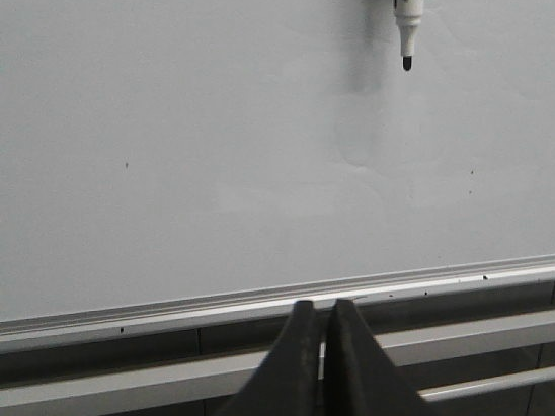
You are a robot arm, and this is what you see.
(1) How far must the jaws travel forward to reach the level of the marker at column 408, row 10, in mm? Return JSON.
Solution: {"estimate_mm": 161}
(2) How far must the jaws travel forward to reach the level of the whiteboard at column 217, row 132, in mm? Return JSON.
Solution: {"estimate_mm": 165}
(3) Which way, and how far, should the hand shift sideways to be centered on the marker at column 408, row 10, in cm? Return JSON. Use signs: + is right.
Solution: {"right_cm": 4.3}
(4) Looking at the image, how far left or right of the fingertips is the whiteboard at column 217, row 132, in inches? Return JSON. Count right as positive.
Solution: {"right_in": -2.2}
